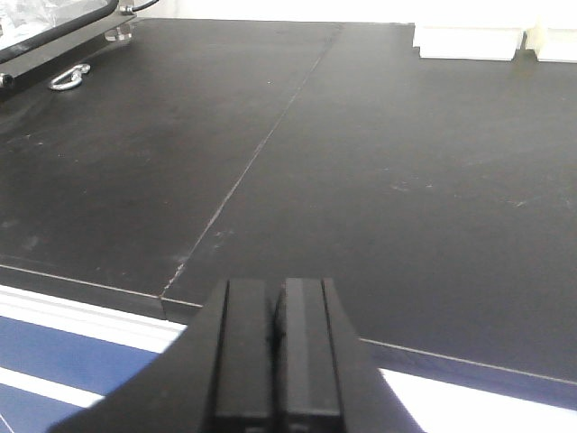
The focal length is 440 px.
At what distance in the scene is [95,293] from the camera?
1.117ft

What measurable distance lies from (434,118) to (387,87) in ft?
0.347

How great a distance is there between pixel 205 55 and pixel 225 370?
75.8 centimetres

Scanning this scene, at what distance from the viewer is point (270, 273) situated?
1.072 feet

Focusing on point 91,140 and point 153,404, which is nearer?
point 153,404

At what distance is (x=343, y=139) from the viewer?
0.487 metres

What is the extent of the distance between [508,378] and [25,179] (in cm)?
46.5

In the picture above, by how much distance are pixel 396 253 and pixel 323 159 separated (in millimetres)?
151

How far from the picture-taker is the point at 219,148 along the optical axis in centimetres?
49.2

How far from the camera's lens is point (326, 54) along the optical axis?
73.6cm

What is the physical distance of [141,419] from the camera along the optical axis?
64 mm

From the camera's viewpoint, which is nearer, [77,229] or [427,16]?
[77,229]

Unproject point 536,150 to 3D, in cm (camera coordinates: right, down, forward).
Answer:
(25.4, -4.6, 44.0)

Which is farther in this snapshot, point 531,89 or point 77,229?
point 531,89

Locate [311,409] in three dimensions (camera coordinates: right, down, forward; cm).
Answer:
(0.5, 3.3, 6.9)

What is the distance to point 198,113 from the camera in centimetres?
57.1

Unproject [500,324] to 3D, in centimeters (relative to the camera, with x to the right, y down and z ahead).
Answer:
(13.8, 7.9, 27.8)

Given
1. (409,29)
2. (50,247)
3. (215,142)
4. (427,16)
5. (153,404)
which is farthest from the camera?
(409,29)

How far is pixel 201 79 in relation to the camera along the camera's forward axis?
26.47 inches

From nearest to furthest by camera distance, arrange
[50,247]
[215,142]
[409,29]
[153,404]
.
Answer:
[153,404]
[50,247]
[215,142]
[409,29]

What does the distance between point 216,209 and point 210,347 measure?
0.318 metres

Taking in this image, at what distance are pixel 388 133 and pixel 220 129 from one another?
194 mm

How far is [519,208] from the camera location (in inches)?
14.47
